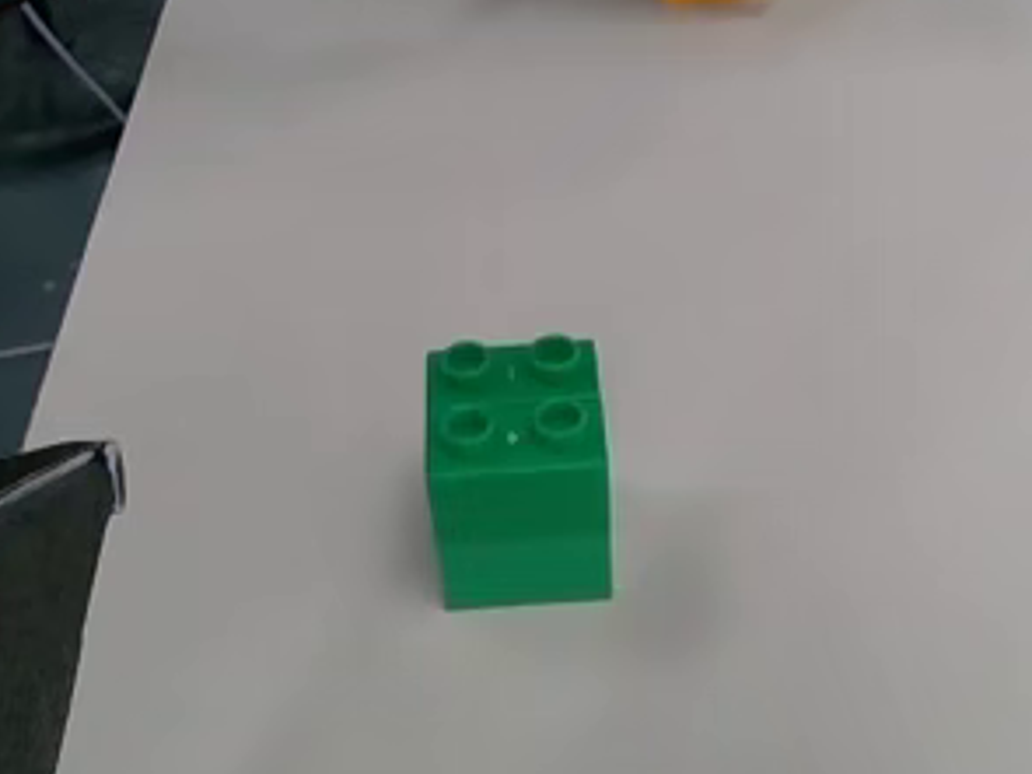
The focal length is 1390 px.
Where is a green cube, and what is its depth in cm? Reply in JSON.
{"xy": [519, 471], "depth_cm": 22.0}
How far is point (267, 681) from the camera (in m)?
0.234
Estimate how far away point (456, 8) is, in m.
0.406
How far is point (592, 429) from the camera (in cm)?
22.4
